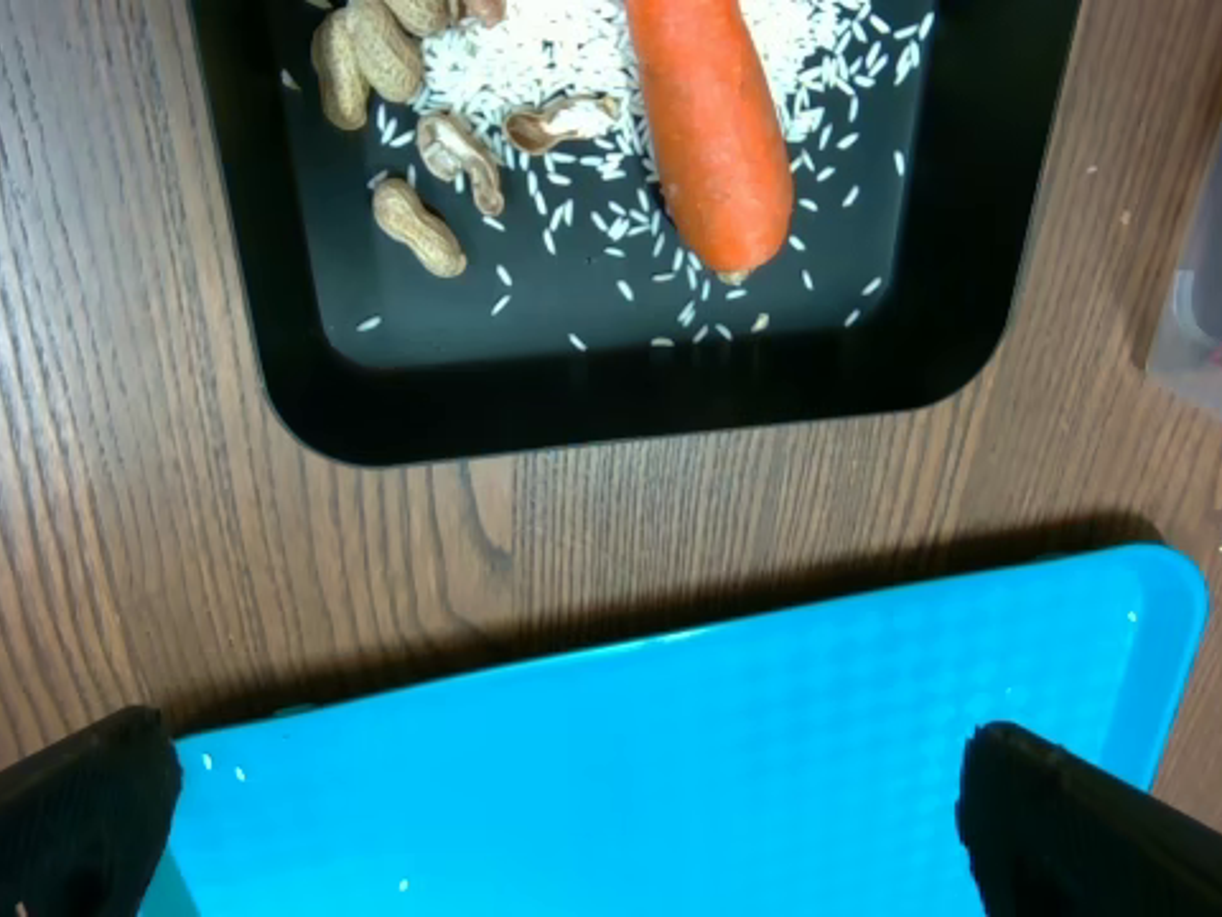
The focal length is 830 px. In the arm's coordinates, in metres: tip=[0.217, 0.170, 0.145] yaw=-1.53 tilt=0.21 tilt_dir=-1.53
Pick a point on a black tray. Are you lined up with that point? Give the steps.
Black tray: at (462, 383)
Spot straight below the gripper: (453, 347)
Gap right in the picture: about 0.002 m
Gap up in the picture: about -0.009 m
Picture right, in the arm's axes = (cos(yaw), sin(yaw)) = (cos(-1.53), sin(-1.53)) = (0.041, -0.999)
Picture up, in the arm's axes = (-sin(yaw), cos(yaw)) = (0.999, 0.041)
Move = gap right * picture right + gap up * picture up = 0.002 * (0.041, -0.999) + (-0.009) * (0.999, 0.041) = (-0.009, -0.002) m
Target = tip + move = (0.217, 0.170) + (-0.009, -0.002) = (0.208, 0.168) m
Distance to move = sqrt((-0.009)^2 + (-0.002)^2) = 0.009 m
Lined up (within 0.02 m)? 0.009 < 0.02, so yes
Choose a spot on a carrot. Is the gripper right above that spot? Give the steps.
Carrot: at (711, 110)
Spot straight below the gripper: (453, 347)
Gap right in the picture: about 0.059 m
Gap up in the picture: about 0.062 m
Picture right, in the arm's axes = (cos(yaw), sin(yaw)) = (cos(-1.53), sin(-1.53)) = (0.041, -0.999)
Picture up, in the arm's axes = (-sin(yaw), cos(yaw)) = (0.999, 0.041)
Move = gap right * picture right + gap up * picture up = 0.059 * (0.041, -0.999) + 0.062 * (0.999, 0.041) = (0.064, -0.056) m
Target = tip + move = (0.217, 0.170) + (0.064, -0.056) = (0.281, 0.114) m
Distance to move = sqrt(0.064^2 + (-0.056)^2) = 0.085 m
Lined up (within 0.02 m)? 0.085 >= 0.02, so no
